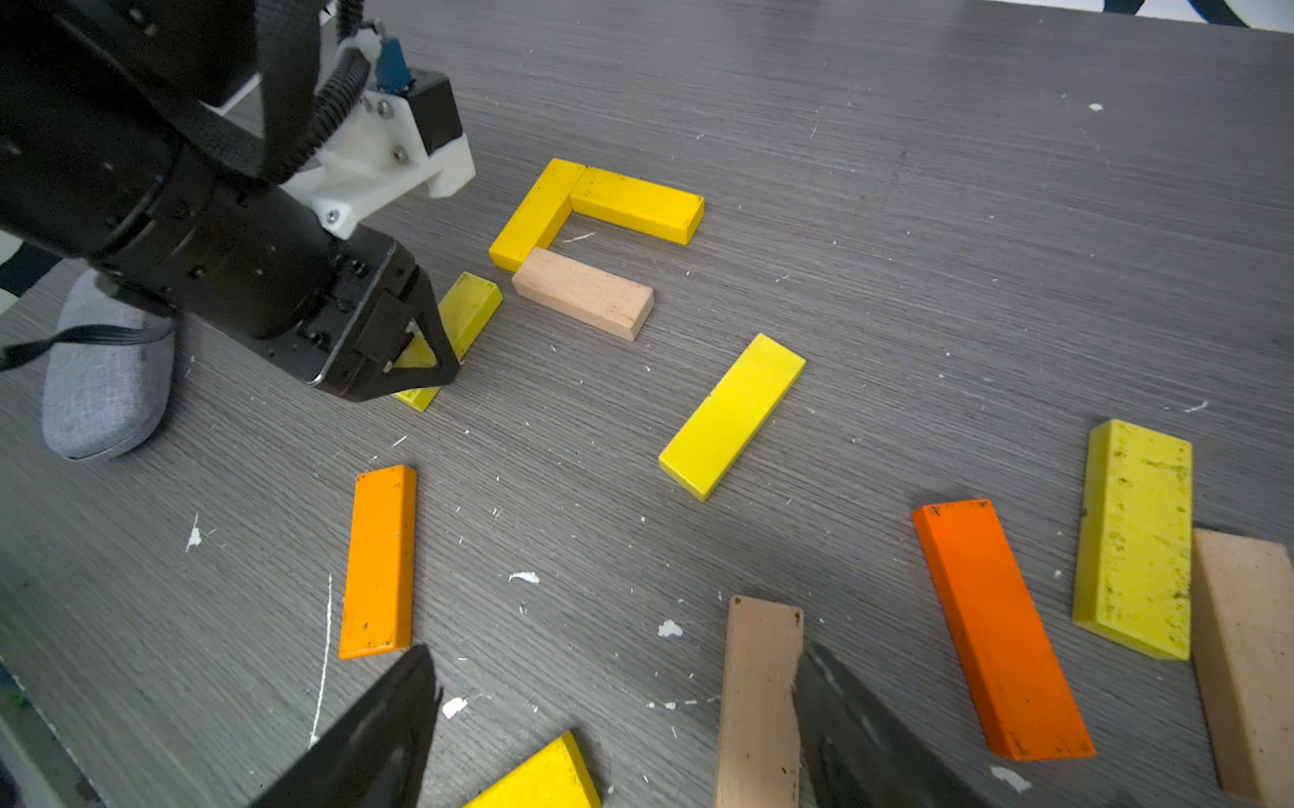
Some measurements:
The short yellow block located at (662, 211): how wide, in cm?
3.4 cm
What's the distance from my viewpoint to the orange block located at (1031, 716), in cm?
16.7 cm
Say the depth of the short yellow block located at (662, 211). [cm]
29.9 cm
